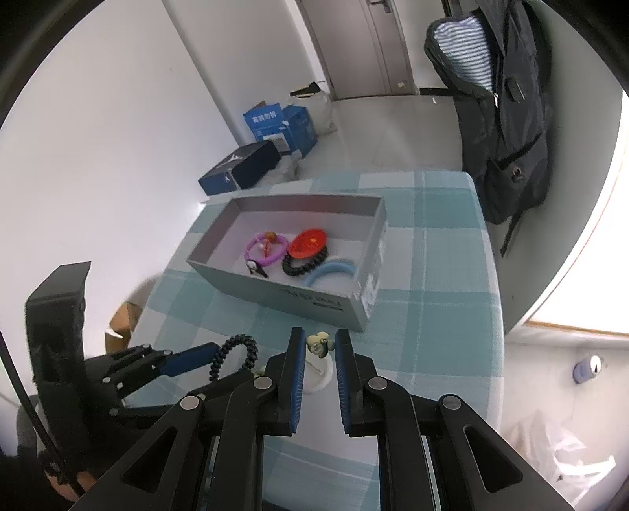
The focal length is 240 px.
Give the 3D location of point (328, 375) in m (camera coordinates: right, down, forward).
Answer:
(0.006, 0.081, 0.180)

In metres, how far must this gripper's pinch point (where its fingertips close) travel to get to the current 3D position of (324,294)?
0.033

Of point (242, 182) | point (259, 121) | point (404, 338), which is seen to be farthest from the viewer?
point (259, 121)

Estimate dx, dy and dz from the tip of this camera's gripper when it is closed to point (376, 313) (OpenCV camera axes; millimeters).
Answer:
(46, -2, 70)

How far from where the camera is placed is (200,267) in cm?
21.6

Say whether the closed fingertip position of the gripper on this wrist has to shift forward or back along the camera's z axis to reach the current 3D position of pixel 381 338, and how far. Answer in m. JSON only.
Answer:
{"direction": "forward", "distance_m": 0.056}

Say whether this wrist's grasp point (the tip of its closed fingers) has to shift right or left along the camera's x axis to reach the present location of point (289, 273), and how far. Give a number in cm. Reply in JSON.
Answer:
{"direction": "left", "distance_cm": 3.2}

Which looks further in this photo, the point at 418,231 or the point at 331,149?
the point at 331,149

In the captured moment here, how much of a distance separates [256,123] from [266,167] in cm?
40.5

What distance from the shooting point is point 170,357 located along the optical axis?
0.159 meters

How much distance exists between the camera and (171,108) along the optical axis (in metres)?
0.771

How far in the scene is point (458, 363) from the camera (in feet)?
0.497

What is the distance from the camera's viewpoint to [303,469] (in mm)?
139

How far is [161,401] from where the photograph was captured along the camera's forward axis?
204 mm

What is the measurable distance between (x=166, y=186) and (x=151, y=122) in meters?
0.319

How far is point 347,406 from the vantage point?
6.9 cm

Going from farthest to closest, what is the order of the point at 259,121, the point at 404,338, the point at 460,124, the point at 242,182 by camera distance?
the point at 259,121 → the point at 242,182 → the point at 460,124 → the point at 404,338

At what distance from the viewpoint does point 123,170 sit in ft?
2.207

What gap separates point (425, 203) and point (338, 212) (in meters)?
0.109

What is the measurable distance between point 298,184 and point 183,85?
3.585 ft

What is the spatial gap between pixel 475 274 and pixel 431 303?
0.051 metres

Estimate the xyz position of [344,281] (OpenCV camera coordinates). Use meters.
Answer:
(0.022, 0.008, 0.223)

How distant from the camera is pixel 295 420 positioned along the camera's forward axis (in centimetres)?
6.9

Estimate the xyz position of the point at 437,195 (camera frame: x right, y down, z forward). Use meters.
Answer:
(0.138, -0.091, 0.252)

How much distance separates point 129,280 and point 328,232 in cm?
97.3

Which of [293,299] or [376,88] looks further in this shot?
[376,88]

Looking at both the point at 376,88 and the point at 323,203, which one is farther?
the point at 376,88
